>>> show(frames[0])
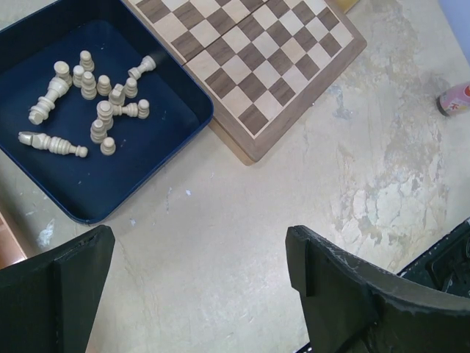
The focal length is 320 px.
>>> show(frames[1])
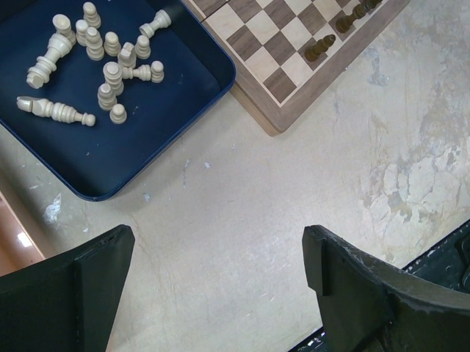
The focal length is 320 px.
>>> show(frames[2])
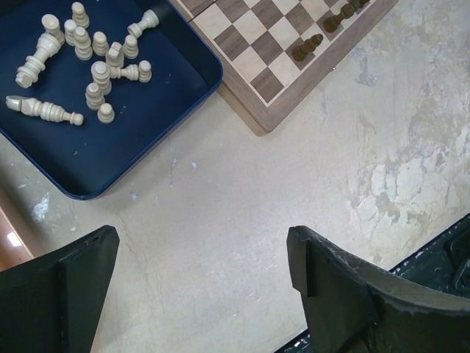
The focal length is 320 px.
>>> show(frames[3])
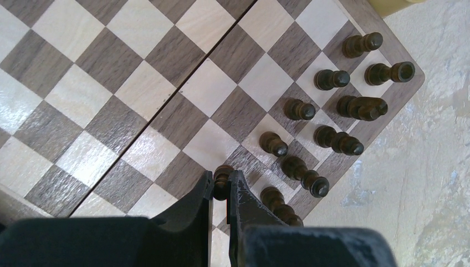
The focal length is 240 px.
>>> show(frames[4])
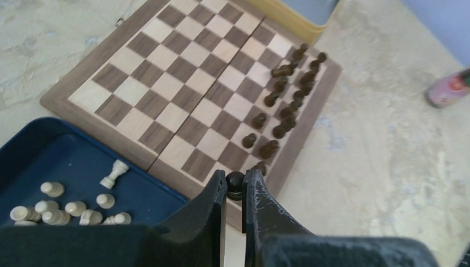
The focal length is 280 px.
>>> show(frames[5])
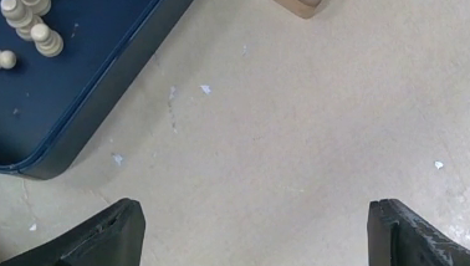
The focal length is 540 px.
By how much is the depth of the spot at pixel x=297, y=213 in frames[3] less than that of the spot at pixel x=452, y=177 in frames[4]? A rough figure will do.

24 centimetres

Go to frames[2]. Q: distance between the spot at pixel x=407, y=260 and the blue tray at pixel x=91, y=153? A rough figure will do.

42 centimetres

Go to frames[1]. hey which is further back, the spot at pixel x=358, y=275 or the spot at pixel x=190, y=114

the spot at pixel x=190, y=114

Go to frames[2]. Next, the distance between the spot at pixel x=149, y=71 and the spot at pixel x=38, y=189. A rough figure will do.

16 centimetres

